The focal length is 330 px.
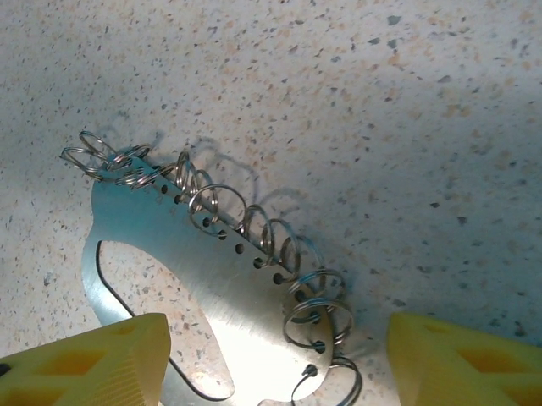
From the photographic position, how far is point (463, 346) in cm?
7.0

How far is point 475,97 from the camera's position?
0.099 meters

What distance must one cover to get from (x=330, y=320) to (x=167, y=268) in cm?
7.8

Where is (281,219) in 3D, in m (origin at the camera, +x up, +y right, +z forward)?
(-0.005, 0.004, 0.125)

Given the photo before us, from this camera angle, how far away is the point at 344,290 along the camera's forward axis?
11.0 cm

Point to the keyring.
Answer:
(212, 271)

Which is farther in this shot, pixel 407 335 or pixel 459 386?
pixel 407 335

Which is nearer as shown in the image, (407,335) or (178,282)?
(407,335)

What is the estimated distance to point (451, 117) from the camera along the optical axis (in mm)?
102

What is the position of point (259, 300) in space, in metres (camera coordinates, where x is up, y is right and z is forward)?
(-0.035, -0.005, 0.125)

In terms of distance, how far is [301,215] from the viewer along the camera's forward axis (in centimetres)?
12.1

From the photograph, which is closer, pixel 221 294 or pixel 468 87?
pixel 468 87

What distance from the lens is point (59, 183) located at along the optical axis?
0.201 metres

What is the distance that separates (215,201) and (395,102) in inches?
3.13

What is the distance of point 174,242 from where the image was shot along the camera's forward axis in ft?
0.489

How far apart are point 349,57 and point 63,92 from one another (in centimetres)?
18.8

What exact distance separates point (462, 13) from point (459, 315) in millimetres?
93

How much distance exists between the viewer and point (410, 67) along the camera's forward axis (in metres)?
0.110
